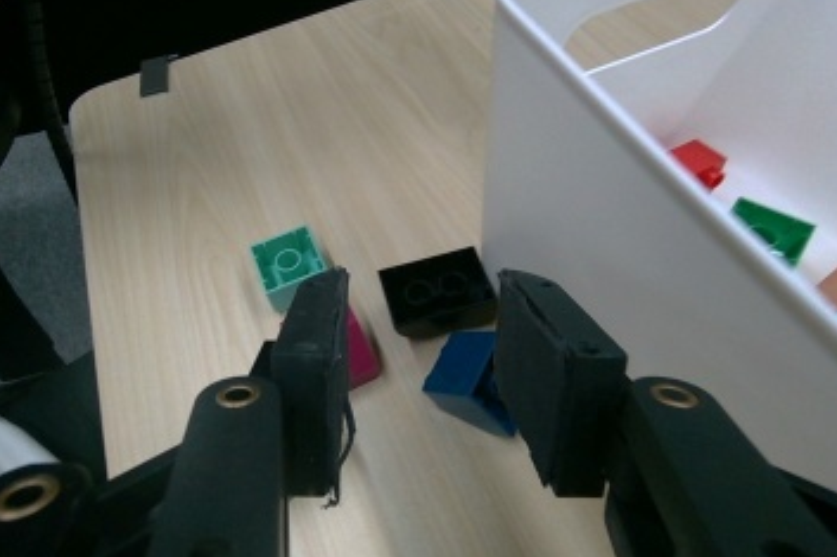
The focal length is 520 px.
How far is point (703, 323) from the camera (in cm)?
10.6
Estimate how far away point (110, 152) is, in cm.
34.7
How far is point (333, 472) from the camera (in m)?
0.078
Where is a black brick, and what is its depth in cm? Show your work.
Location: (437, 287)
Opposite edges: (429, 257), (449, 332)
Size in the image = sqrt((449 - 429)**2 + (332 - 257)**2) = 78 px
True size ~ 3.6 cm
Depth = focal length * true size / size in the image = 520 * 3.6 / 78 = 24.0 cm
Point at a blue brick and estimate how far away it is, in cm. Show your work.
Location: (463, 375)
Opposite edges: (453, 336), (473, 426)
Size in the image = sqrt((473 - 453)**2 + (426 - 336)**2) = 92 px
True size ~ 3.9 cm
Depth = focal length * true size / size in the image = 520 * 3.9 / 92 = 22.0 cm
